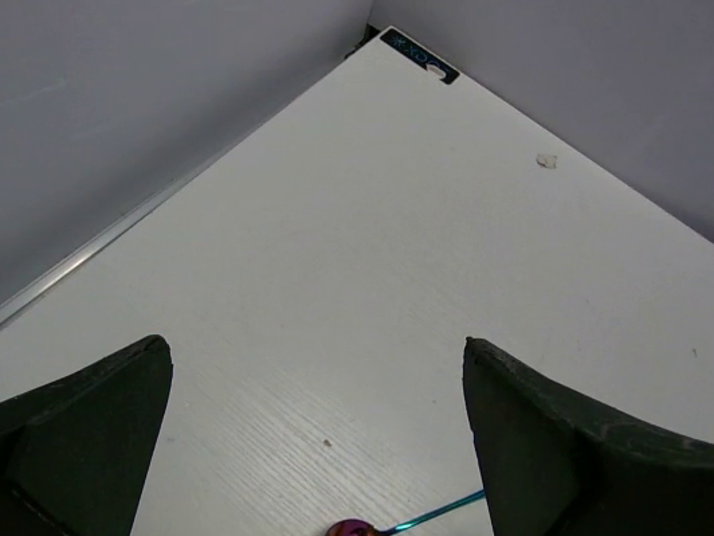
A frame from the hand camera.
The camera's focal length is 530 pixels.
Pick the nearer of the small dark label seen at (419, 59) and the thin teal handle seen at (438, 512).
The thin teal handle
Camera distance of point (510, 30) (millimetres)?
Approx. 637mm
Give me the range from the camera to point (529, 161). Give it in millimetres.
Approx. 643mm
How far away from the viewer does point (427, 15) sit (millimetres)?
Approx. 681mm
Could you estimate how far point (618, 58) is from the camera (millimetres)?
Approx. 593mm
Between point (557, 320) and point (78, 160), what's closest to the camera?
Point (78, 160)
